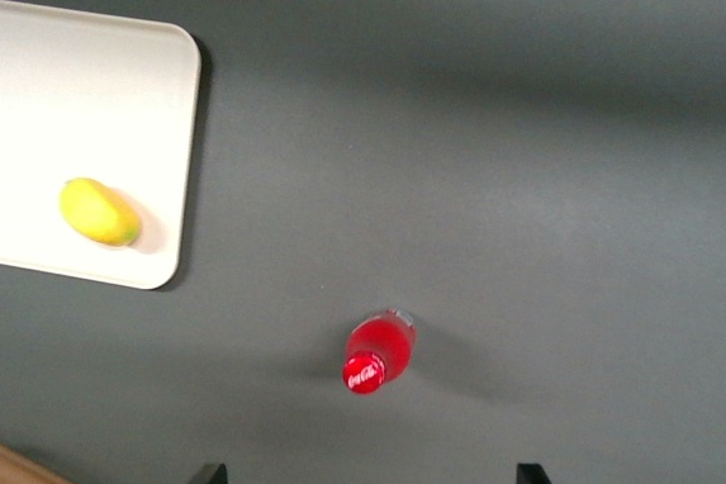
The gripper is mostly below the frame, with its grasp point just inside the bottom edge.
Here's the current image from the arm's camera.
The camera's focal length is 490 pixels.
### How much farther forward along the tool axis is the small red coke bottle near (382, 342) than the fingertips? (Unit: centimeters)
19.9 cm.

